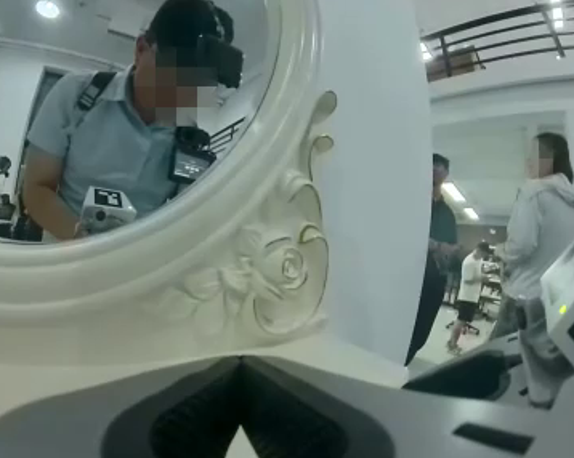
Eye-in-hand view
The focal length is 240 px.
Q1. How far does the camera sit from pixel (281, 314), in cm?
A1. 27.0 cm.

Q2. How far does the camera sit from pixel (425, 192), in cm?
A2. 67.0 cm.

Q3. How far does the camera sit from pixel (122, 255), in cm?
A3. 14.4 cm.

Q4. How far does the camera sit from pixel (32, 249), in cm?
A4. 10.8 cm.

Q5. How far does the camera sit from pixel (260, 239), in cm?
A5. 23.8 cm.

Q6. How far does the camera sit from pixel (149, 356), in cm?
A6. 17.1 cm.

